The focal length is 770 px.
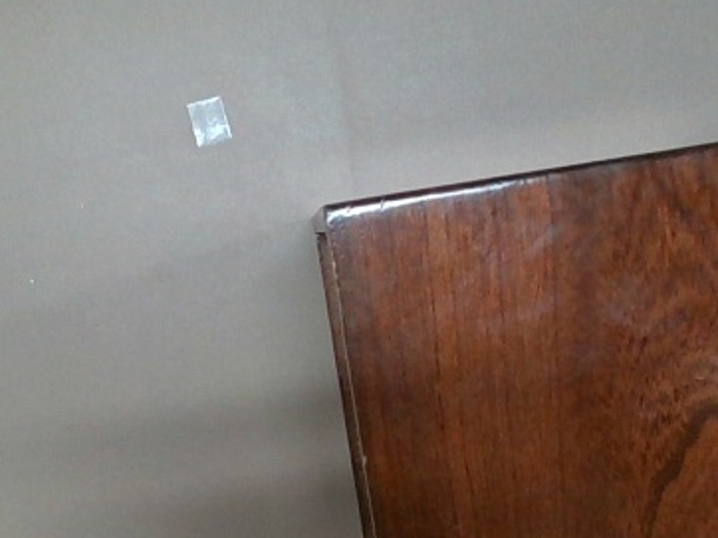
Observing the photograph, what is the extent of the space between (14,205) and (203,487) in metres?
0.240

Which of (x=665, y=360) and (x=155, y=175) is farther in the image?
(x=155, y=175)

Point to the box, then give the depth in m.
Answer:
(645, 457), 0.351 m

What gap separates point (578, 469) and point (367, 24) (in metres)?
0.334

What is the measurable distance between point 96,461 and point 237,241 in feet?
0.622

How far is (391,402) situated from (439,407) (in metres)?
0.021

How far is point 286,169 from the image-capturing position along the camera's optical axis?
54.0 cm

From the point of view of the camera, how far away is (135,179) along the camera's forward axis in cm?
53.1

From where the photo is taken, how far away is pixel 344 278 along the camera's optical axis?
33.6 centimetres

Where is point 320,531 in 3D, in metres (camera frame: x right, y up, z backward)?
(-0.028, -0.192, -0.549)

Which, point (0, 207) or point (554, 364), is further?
point (0, 207)

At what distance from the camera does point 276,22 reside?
1.762 ft

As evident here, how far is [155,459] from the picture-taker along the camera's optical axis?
0.537 meters

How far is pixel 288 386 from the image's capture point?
0.545m

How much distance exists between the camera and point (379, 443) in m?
0.339

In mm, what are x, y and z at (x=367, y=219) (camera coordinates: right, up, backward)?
(3, 21, -337)

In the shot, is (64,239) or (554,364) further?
(64,239)

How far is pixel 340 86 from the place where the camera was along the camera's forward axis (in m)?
0.542
